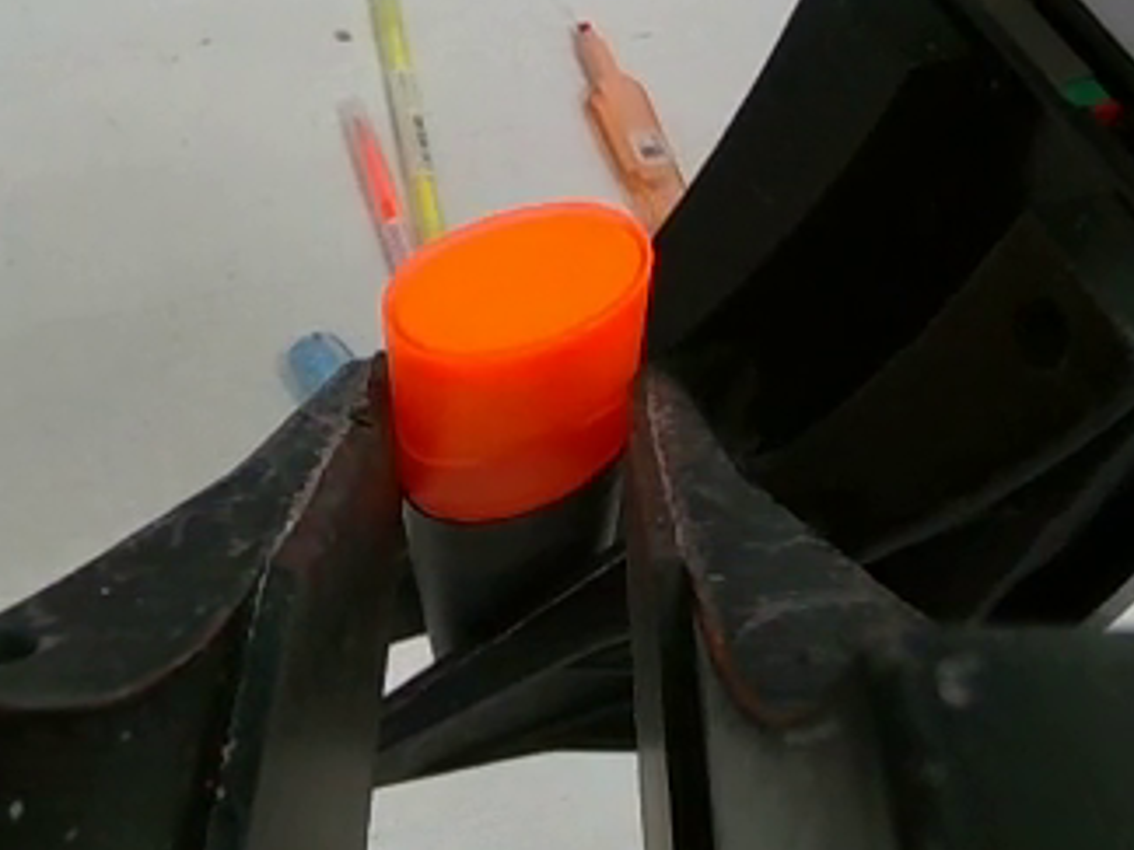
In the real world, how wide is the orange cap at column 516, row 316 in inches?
1.0 inches

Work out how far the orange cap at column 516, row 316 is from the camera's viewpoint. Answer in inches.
5.1 inches

